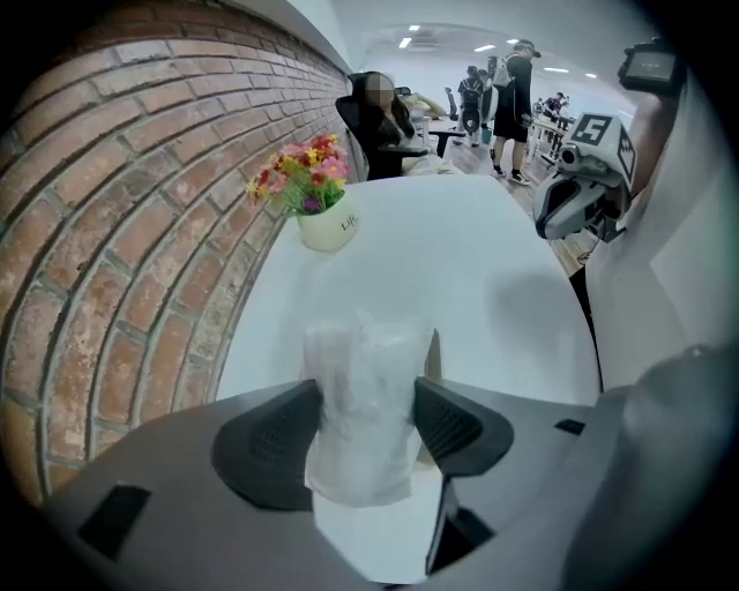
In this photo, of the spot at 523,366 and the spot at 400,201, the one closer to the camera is the spot at 523,366.
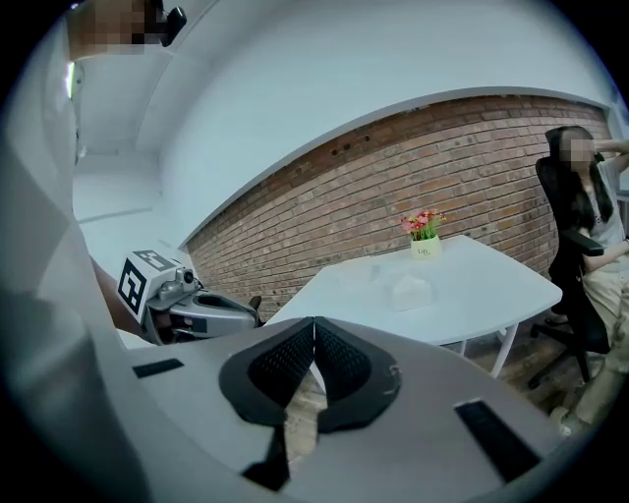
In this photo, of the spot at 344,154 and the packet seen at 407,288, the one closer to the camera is the packet seen at 407,288.
